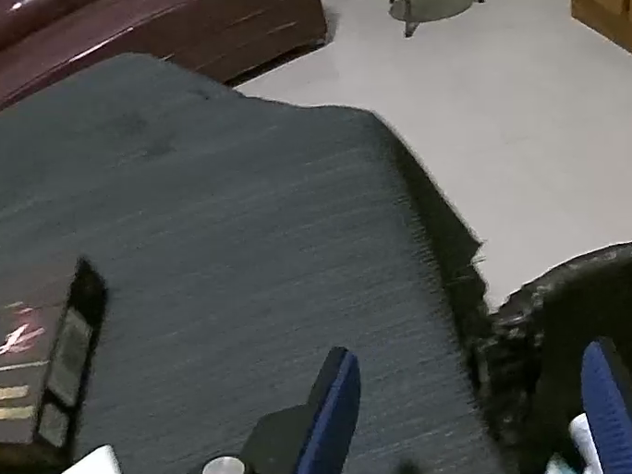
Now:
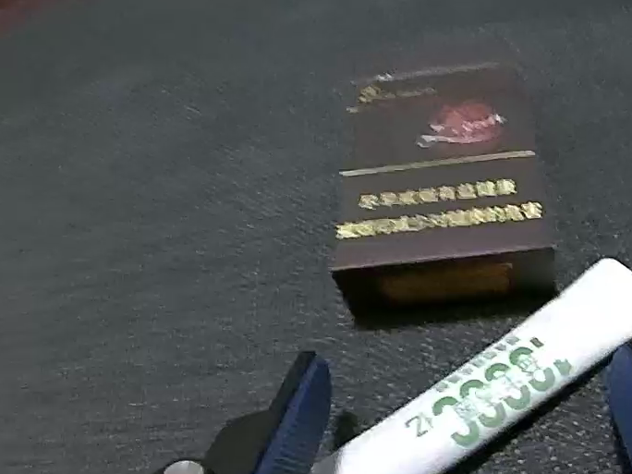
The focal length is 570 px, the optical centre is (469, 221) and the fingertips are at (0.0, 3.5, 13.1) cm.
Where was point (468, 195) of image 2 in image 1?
[4, 395]
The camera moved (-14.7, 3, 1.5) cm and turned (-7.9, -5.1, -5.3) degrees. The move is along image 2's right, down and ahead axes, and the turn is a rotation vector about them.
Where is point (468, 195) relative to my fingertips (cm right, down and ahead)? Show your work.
In image 1: (4, 395)
Lens distortion: too large to triangulate
Depth ≈ 14.2 cm
Right of the camera = (x − centre x) × depth ÷ focal length = (468 − 469) × 14.2 ÷ 570 = 0.0 cm
Down from the camera = (y − centre y) × depth ÷ focal length = (195 − 221) × 14.2 ÷ 570 = -0.6 cm
From the fingertips = (right, down, depth) − fingertips = (0.0, -0.6, 14.2) − (0.0, 3.5, 13.1) = (0.0, -4.1, 1.1) cm
Between the fingers? no
